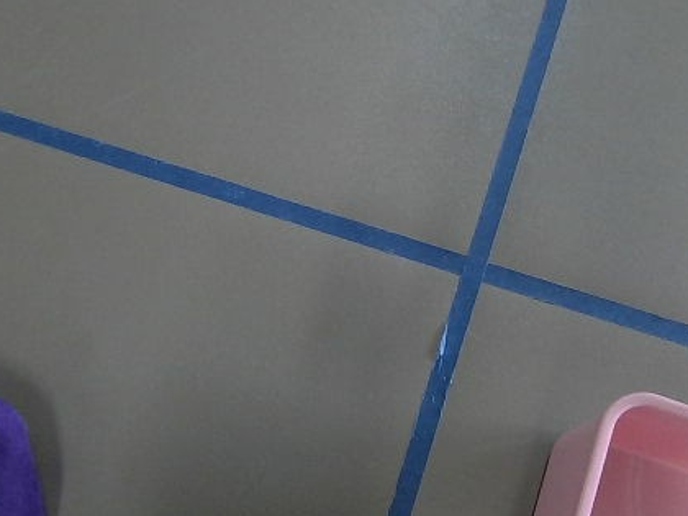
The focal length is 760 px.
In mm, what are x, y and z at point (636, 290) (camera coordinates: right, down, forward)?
(139, 16, 352)

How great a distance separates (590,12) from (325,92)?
0.144 metres

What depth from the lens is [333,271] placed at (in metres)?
0.362

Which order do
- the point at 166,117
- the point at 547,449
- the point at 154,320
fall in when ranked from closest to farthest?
the point at 547,449 → the point at 154,320 → the point at 166,117

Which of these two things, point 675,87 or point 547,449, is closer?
point 547,449

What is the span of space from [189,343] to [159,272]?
0.037 metres

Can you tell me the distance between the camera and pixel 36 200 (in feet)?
1.235

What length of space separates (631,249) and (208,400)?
21.2cm

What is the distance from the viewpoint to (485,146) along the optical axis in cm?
37.3

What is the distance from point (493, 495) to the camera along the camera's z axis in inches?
13.14

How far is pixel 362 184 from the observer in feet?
1.217

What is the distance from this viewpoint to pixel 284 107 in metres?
0.382

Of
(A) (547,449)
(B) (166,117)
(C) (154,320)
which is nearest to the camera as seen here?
(A) (547,449)

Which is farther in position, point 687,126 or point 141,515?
point 687,126

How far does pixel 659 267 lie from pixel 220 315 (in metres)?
0.210

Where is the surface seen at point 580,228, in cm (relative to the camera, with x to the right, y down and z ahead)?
(11.5, -1.4, 36.0)

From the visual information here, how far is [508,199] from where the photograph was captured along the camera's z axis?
1.200 ft

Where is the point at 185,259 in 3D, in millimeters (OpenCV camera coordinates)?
(-75, 1, 366)

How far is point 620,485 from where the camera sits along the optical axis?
32.9cm

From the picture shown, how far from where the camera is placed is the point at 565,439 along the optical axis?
31.0 cm

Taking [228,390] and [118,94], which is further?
[118,94]

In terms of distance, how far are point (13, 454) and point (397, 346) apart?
0.558 feet

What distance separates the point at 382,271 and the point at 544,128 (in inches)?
4.29
